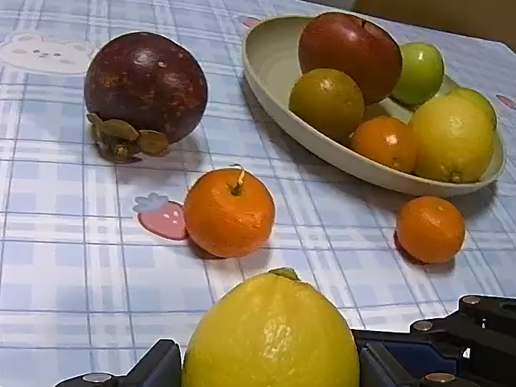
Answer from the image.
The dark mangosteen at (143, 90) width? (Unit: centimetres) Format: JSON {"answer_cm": 5.9}
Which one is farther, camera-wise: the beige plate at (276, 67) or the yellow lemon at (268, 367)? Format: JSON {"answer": "beige plate"}
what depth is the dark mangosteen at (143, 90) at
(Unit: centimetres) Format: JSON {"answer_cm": 22.5}
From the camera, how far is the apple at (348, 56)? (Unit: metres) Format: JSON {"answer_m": 0.310}
